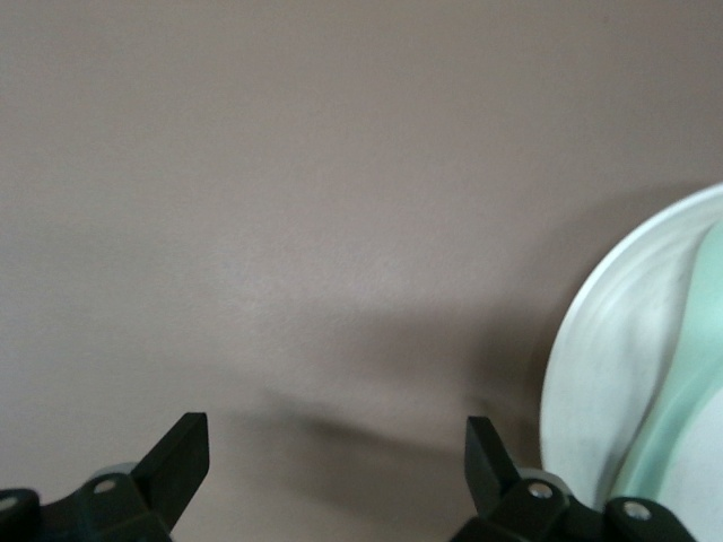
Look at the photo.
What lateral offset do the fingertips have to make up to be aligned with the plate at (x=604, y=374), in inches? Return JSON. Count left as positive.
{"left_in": -4.5}
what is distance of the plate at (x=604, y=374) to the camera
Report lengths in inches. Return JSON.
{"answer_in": 7.4}
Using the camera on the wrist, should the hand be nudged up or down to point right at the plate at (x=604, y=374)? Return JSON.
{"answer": "up"}
